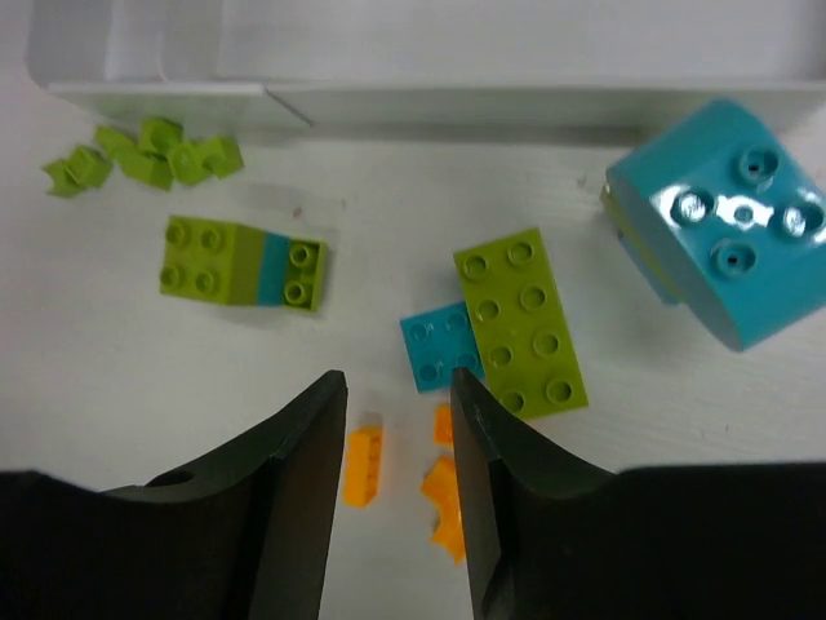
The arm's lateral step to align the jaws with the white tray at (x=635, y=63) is 9.2 centimeters to the right.
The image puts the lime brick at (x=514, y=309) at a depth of 17.5 centimeters.
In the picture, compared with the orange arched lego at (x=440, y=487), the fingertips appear higher.
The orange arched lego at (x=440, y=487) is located 9.1 centimeters from the end effector's fingertips.
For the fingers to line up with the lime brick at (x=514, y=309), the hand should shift 3.9 centimeters to the right.
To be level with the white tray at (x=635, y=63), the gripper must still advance 12.0 centimeters.
